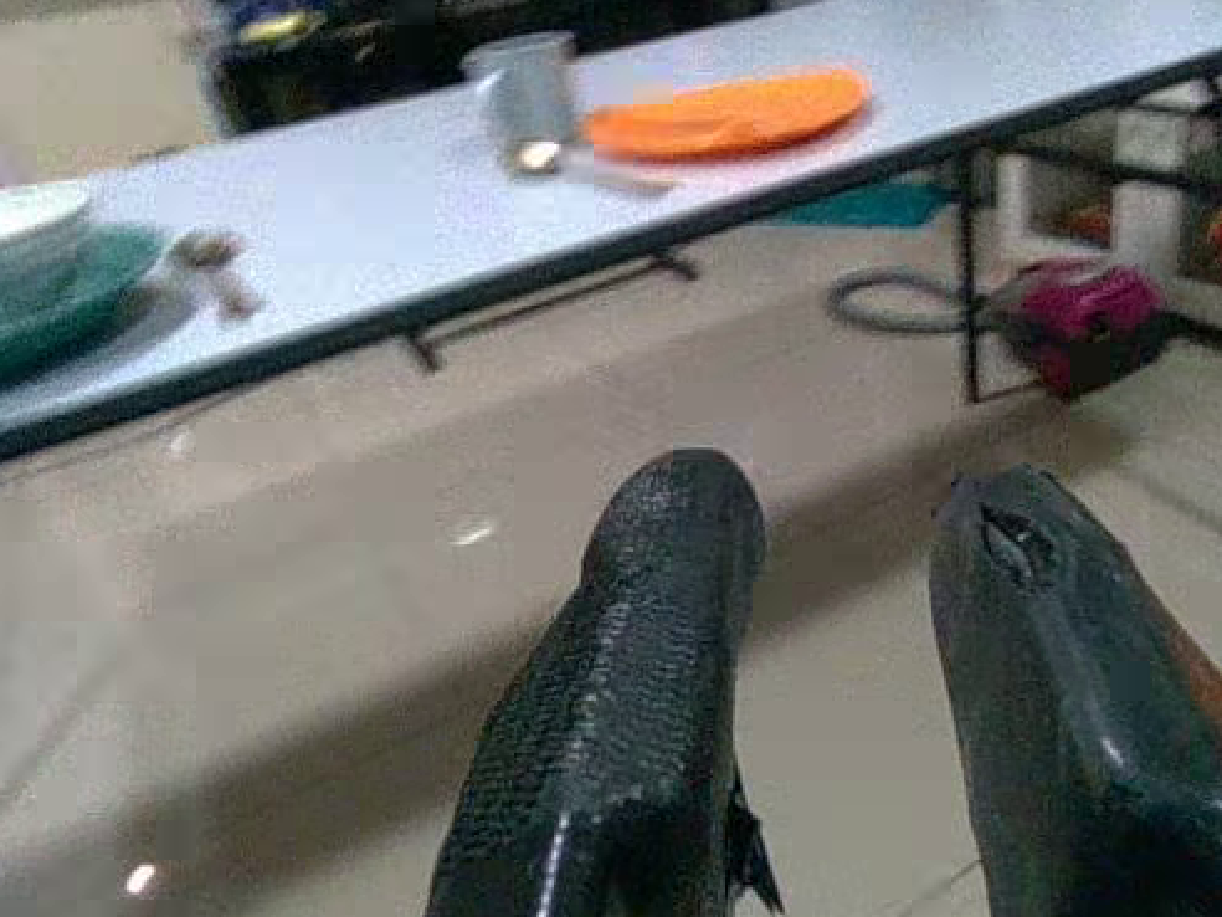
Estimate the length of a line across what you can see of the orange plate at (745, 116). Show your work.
Real span: about 21.4 cm
Endpoints: (588, 140), (869, 99)
Span in pixels = sqrt((869 - 588)^2 + (140 - 99)^2) = 284 px
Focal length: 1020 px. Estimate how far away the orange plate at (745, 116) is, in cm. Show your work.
Distance = focal length * real span / span in pixels = 1020 * 21.4 / 284 = 76.9 cm
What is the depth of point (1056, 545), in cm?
7.4
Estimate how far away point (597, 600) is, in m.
0.07
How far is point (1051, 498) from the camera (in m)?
0.08
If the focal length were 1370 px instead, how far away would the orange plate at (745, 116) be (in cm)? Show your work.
Distance = focal length * real span / span in pixels = 1370 * 21.4 / 284 = 103.2 cm
